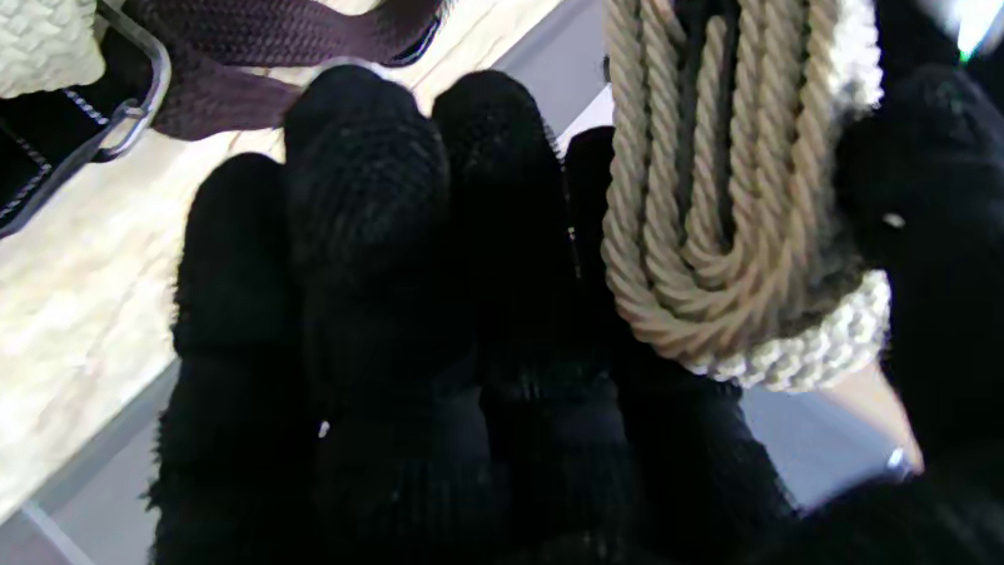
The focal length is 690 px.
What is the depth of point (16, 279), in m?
0.261
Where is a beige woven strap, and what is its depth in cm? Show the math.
Location: (749, 293)
Opposite edges: (611, 70), (876, 59)
Size in pixels = sqrt((876 - 611)^2 + (70 - 59)^2) = 265 px
Actual size ≈ 3.6 cm
Depth = focal length * actual size / size in pixels = 690 * 3.6 / 265 = 9.4 cm
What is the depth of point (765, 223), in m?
0.089
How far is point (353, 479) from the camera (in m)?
0.077
